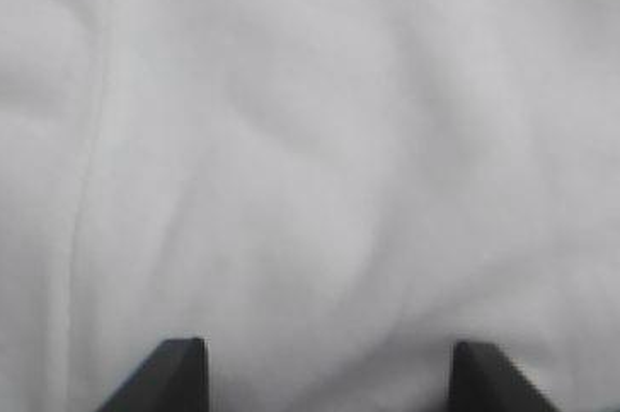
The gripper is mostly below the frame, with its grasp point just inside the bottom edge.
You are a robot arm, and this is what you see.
The forward offset of the white T-shirt at pixel column 287, row 121 from the gripper's fingertips along the gripper's axis is 2.7 centimetres.
Seen from the wrist camera, the white T-shirt at pixel column 287, row 121 is offset from the fingertips by 0.6 centimetres left.
The TCP, moving up or down in the tool frame to center on the white T-shirt at pixel column 287, row 121, needs to go 3.5 centimetres up.
